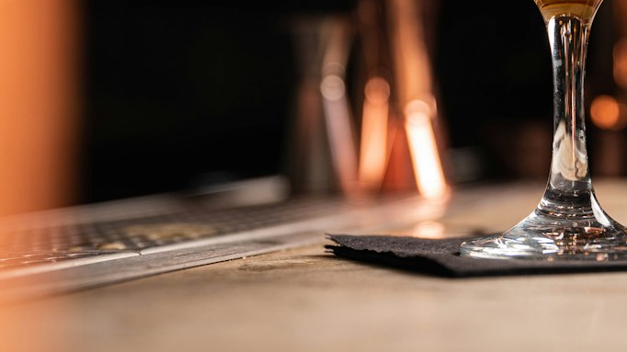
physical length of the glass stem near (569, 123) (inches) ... 2
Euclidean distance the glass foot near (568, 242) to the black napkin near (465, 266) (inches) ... 2
